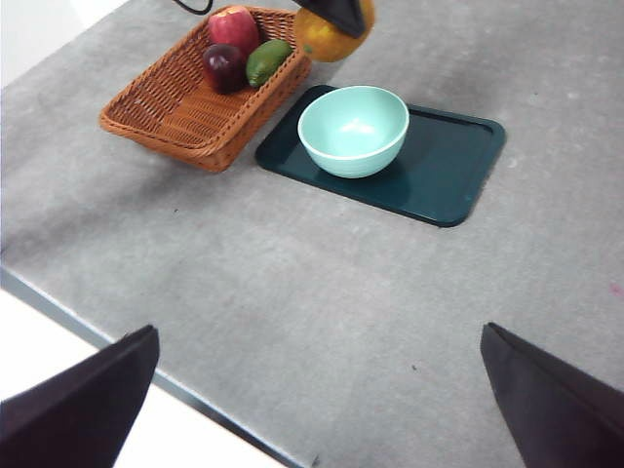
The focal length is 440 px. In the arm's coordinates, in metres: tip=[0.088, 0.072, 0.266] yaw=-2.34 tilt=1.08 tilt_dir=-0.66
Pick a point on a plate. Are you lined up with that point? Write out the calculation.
Plate: pixel (448, 166)
Where the gripper would land if lowered straight down: below the image
Error right in the image ~ 0.097 m
Error up in the image ~ 0.315 m
Image right, in the arm's axes = (cos(yaw), sin(yaw)) = (cos(-2.34), sin(-2.34)) = (-0.696, -0.718)
Image up, in the arm's axes = (-sin(yaw), cos(yaw)) = (0.718, -0.696)
Move = error right * image right + error up * image up = 0.097 * (-0.696, -0.718) + 0.315 * (0.718, -0.696) = (0.159, -0.289) m
Target = tip + move = (0.088, 0.072) + (0.159, -0.289) = (0.247, -0.217) m
Distance to move = sqrt(0.159**2 + (-0.289)**2) = 0.330 m
Lined up (within 0.02 m)? 0.330 >= 0.02, so no
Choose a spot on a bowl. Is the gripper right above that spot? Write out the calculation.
Bowl: pixel (352, 132)
Where the gripper would land if lowered straight down: below the image
Error right in the image ~ -0.005 m
Error up in the image ~ 0.373 m
Image right, in the arm's axes = (cos(yaw), sin(yaw)) = (cos(-2.34), sin(-2.34)) = (-0.696, -0.718)
Image up, in the arm's axes = (-sin(yaw), cos(yaw)) = (0.718, -0.696)
Move = error right * image right + error up * image up = -0.005 * (-0.696, -0.718) + 0.373 * (0.718, -0.696) = (0.271, -0.256) m
Target = tip + move = (0.088, 0.072) + (0.271, -0.256) = (0.359, -0.184) m
Distance to move = sqrt(0.271**2 + (-0.256)**2) = 0.373 m
Lined up (within 0.02 m)? 0.373 >= 0.02, so no
